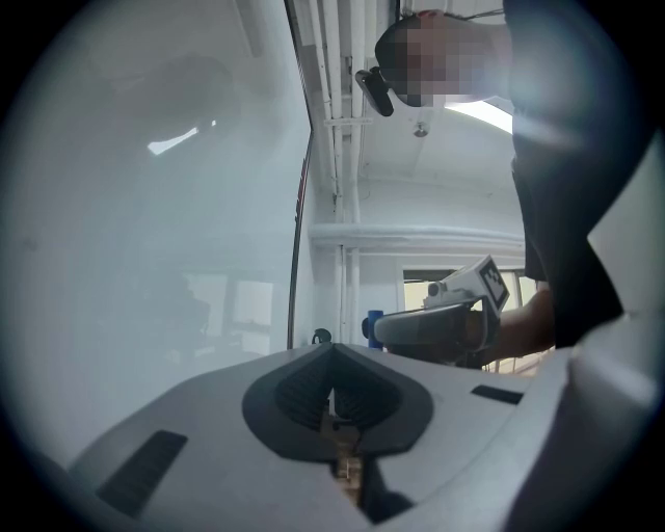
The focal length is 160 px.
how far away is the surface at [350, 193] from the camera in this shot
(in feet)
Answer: 6.1 ft.
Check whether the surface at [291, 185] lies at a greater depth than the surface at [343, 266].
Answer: No.
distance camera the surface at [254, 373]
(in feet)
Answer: 0.2 ft.
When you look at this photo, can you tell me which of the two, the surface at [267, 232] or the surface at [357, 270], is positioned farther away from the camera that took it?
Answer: The surface at [357, 270].
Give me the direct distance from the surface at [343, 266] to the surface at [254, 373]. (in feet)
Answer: 6.1 ft.
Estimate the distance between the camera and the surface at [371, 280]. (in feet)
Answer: 6.7 ft.
